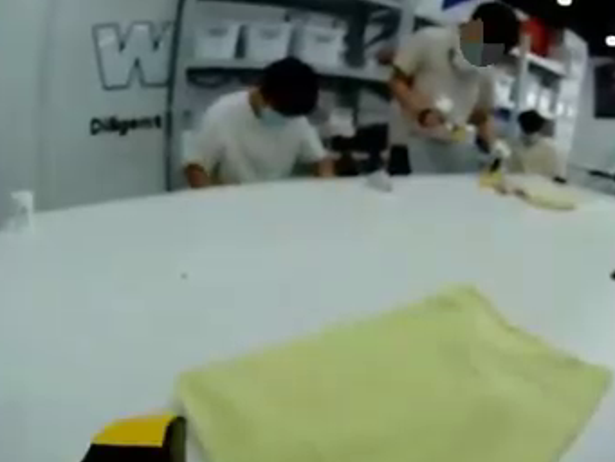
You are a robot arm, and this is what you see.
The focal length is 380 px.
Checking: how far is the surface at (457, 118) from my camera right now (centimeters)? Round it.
Approximately 170 cm.
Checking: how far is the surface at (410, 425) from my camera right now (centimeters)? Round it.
Approximately 27 cm.
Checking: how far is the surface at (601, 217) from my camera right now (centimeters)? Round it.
Approximately 104 cm.
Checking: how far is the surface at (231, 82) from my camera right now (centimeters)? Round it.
Approximately 254 cm.
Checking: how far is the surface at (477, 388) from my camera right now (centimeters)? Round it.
Approximately 30 cm.
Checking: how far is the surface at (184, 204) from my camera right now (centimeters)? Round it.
Approximately 96 cm.
